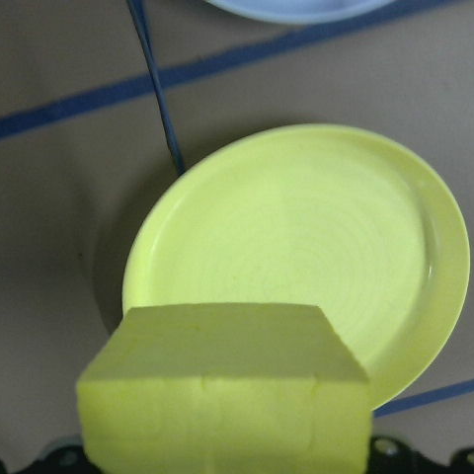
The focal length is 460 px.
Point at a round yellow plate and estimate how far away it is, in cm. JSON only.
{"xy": [313, 248], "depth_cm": 26.7}
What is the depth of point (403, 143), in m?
0.253
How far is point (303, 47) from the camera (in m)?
0.233
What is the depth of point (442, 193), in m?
0.249
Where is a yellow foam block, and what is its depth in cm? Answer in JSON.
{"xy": [225, 395], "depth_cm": 10.6}
